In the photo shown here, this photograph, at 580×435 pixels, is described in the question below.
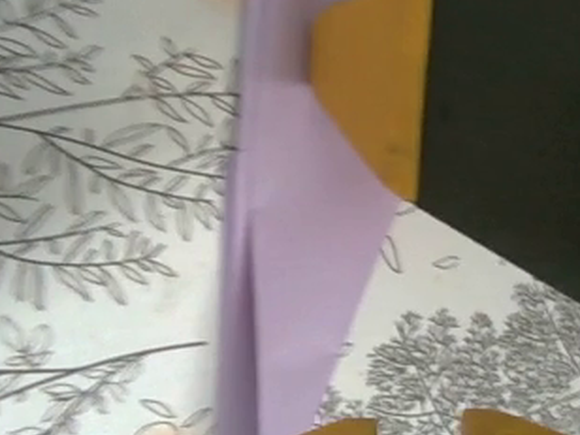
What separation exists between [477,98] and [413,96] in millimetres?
10

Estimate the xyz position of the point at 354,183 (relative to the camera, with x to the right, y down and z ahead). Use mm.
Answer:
(14, -7, 156)

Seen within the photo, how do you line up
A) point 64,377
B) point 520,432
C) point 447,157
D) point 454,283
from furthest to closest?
1. point 454,283
2. point 64,377
3. point 447,157
4. point 520,432

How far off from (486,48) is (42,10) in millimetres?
70

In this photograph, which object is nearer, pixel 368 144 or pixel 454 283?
pixel 368 144

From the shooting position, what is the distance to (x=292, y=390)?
158 mm

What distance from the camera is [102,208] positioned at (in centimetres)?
13.2

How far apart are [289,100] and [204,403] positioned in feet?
0.199

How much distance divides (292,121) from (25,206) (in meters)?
0.050

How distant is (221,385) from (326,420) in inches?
1.10

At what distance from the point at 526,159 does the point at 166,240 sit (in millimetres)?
67

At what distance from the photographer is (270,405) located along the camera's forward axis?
0.156m

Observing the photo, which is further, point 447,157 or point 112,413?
point 112,413

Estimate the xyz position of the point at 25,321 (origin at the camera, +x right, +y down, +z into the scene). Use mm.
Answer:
(-43, 17, 130)

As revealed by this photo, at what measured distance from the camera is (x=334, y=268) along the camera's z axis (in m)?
0.158

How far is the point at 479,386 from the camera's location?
186 millimetres

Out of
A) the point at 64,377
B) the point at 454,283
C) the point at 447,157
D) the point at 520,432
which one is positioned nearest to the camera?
the point at 520,432

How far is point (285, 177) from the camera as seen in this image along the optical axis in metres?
0.148

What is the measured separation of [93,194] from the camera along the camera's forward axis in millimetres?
131

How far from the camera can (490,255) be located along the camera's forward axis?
180 millimetres

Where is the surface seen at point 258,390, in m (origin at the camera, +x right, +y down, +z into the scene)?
(-0.006, 0.035, 0.154)

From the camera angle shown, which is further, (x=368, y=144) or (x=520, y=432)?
(x=368, y=144)

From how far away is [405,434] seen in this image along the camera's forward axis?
0.176 metres
